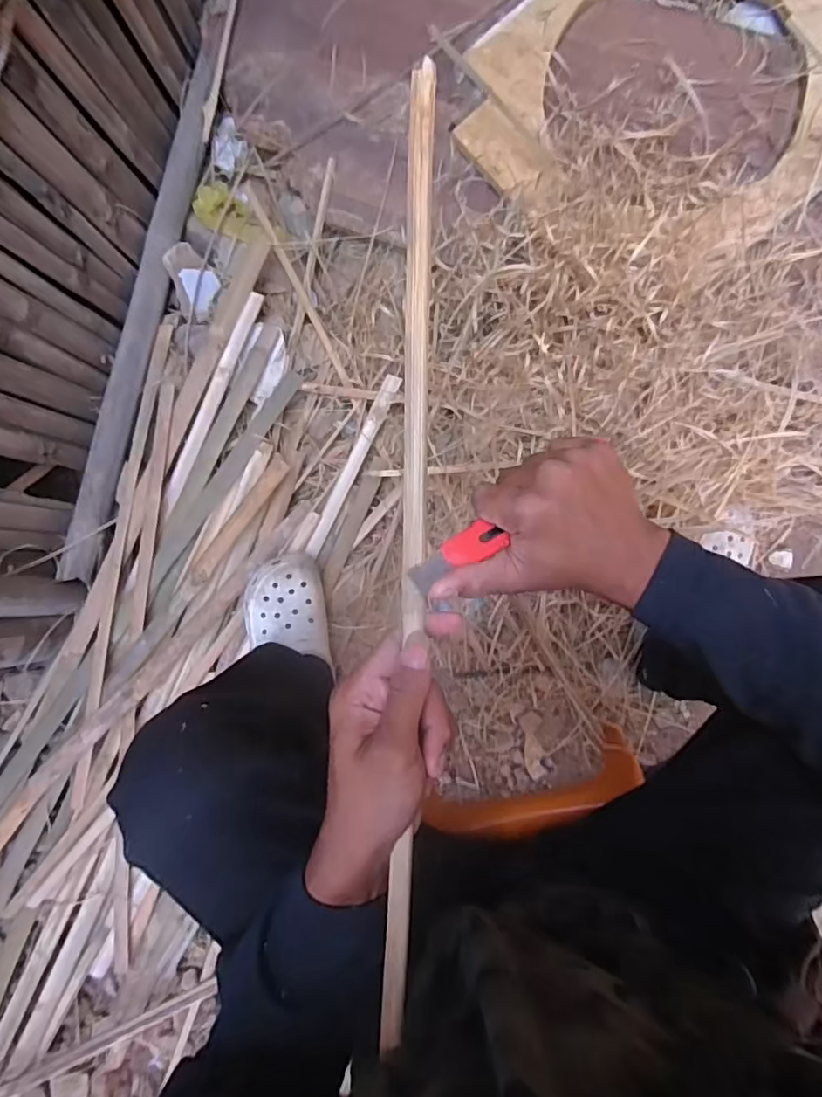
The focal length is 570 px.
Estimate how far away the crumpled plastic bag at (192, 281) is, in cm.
81.9
